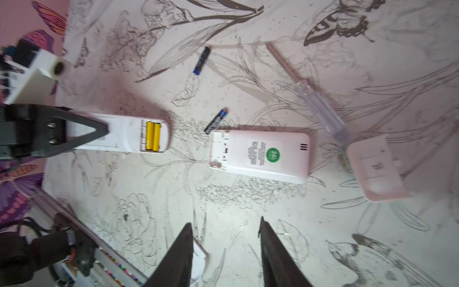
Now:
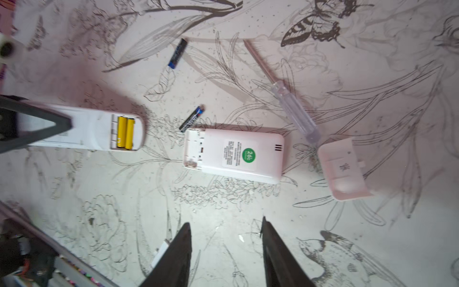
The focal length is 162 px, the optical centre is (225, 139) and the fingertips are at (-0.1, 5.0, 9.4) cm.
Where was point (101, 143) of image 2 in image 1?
[132, 146]
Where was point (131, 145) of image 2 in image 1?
[158, 147]
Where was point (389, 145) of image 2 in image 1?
[431, 142]
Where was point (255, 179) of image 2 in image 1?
[280, 179]
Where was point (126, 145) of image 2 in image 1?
[153, 148]
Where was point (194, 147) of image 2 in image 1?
[218, 148]
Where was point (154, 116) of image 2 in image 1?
[180, 120]
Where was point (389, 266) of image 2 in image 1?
[435, 277]
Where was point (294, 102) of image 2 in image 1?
[319, 101]
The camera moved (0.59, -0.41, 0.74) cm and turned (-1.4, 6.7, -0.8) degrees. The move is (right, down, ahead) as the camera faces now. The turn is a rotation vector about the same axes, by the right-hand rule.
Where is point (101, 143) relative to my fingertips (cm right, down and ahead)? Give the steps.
In image 1: (132, 146)
Lens distortion: small
Without the rotation = (132, 146) rotated by (1.4, -6.7, 0.8) degrees = (105, 141)
Parallax in x = 105 - 101 = 4 px, too small to triangulate
Depth: about 23.4 cm
Right of the camera = (x - centre x) * depth / focal length = (101 - 225) * 23.4 / 162 = -17.9 cm
Down from the camera = (y - centre y) * depth / focal length = (143 - 139) * 23.4 / 162 = 0.6 cm
From the fingertips = (right, down, depth) - fingertips = (-17.9, 0.6, 23.4) - (-0.1, 5.0, 9.4) = (-17.8, -4.4, 14.0) cm
Between the fingers? no
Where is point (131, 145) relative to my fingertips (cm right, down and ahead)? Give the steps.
In image 1: (158, 147)
Lens distortion: small
Without the rotation = (158, 147) rotated by (1.4, -6.7, 0.8) degrees = (135, 142)
Parallax in x = 135 - 131 = 4 px, too small to triangulate
Depth: about 25.1 cm
Right of the camera = (x - centre x) * depth / focal length = (131 - 225) * 25.1 / 162 = -14.6 cm
Down from the camera = (y - centre y) * depth / focal length = (145 - 139) * 25.1 / 162 = 0.9 cm
From the fingertips = (right, down, depth) - fingertips = (-14.6, 0.9, 25.1) - (-0.1, 5.0, 9.4) = (-14.5, -4.1, 15.7) cm
Between the fingers? no
